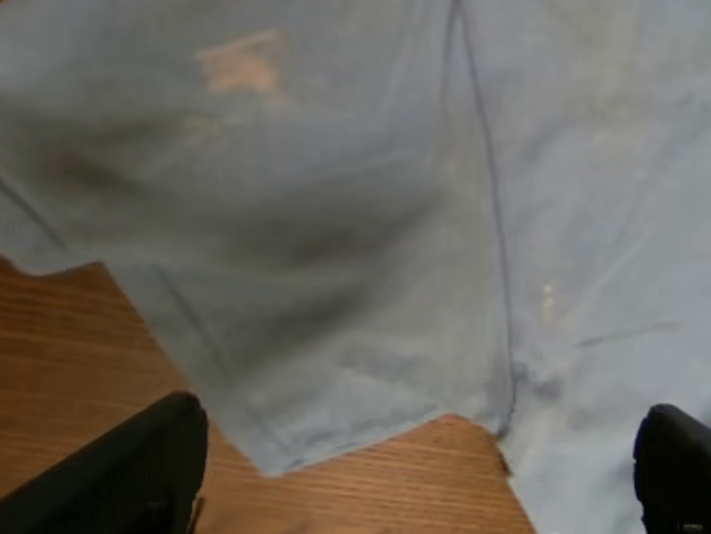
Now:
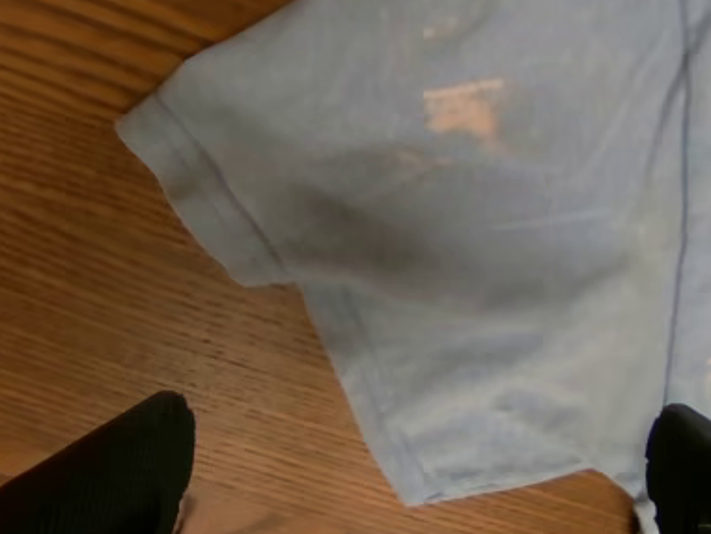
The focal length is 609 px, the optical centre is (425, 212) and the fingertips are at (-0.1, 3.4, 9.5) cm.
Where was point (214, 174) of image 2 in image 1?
out of view
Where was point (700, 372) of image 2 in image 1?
[538, 300]
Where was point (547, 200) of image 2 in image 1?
[346, 147]
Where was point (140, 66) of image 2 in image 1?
out of view
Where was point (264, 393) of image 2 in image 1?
[99, 386]
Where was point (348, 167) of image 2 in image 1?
[128, 139]
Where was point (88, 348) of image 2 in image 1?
out of view
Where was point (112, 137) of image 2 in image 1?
out of view
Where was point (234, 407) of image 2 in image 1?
[71, 405]
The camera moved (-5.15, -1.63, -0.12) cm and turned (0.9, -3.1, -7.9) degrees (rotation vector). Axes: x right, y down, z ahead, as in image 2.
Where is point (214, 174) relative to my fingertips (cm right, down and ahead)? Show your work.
Same point in image 1: out of view, so can't triangulate
Depth by eye ~ 18.7 cm
Right of the camera = (x - centre x) * depth / focal length = (214 - 425) * 18.7 / 609 = -6.5 cm
Down from the camera = (y - centre y) * depth / focal length = (174 - 212) * 18.7 / 609 = -1.2 cm
From the fingertips = (right, down, depth) - fingertips = (-6.5, -1.2, 18.7) - (-0.1, 3.4, 9.5) = (-6.4, -4.6, 9.2) cm
Is that point where the fingertips would close? no
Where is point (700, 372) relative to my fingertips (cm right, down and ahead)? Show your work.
Same point in image 1: (538, 300)
Lens distortion: small
Without the rotation = (538, 300) rotated by (-0.9, 3.1, 7.9) degrees = (559, 328)
Parallax in x = 559 - 700 = -141 px
Pixels from centre = 559 - 425 = 134 px
Depth = (focal length * move right - pixels from centre * move ahead) / parallax = (609 * (-5.15) - 134 * (-0.12)) / (-141) = (-3136.35 - (-16.08)) / (-141) = -3120.27 / (-141) = 22.1 cm
Right of the camera ~ 10.1 cm
Down from the camera ~ 5.9 cm
From the fingertips = (right, down, depth) - fingertips = (10.1, 5.9, 22.1) - (-0.1, 3.4, 9.5) = (10.2, 2.5, 12.6) cm
Is that point where the fingertips would close? no
